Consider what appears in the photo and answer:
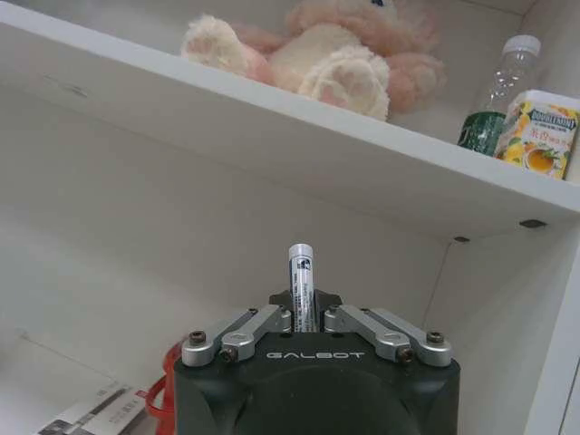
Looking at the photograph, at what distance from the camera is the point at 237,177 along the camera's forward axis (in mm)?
496

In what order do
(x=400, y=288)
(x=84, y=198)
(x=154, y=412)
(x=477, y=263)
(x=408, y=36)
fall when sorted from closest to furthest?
(x=154, y=412) < (x=477, y=263) < (x=408, y=36) < (x=400, y=288) < (x=84, y=198)

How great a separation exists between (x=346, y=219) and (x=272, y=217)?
10.1 cm

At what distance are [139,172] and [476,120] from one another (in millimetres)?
432

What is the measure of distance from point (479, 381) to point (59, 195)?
1.856ft

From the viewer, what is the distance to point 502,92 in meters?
0.339

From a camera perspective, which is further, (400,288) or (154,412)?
(400,288)

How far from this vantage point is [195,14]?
533 millimetres

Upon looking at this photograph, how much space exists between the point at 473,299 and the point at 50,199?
0.566m

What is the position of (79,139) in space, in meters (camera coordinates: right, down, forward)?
(-0.308, -0.121, 0.524)

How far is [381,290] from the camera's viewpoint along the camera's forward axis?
46.2 centimetres

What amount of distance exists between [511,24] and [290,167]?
39.8 cm

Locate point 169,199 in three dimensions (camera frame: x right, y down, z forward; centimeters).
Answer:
(-16.5, -2.8, 50.0)

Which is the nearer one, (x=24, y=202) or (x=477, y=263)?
(x=477, y=263)

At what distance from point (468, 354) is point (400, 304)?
0.483 feet

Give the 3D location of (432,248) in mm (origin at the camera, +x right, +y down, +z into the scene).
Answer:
(192, 38, 463)

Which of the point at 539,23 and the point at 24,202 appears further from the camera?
the point at 24,202

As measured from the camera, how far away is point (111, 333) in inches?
18.98

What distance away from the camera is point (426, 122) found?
0.488 m

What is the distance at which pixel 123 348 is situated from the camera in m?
0.477

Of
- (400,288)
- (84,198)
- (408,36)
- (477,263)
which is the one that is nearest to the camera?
(477,263)

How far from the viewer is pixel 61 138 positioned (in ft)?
1.728

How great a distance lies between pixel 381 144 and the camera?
0.804ft
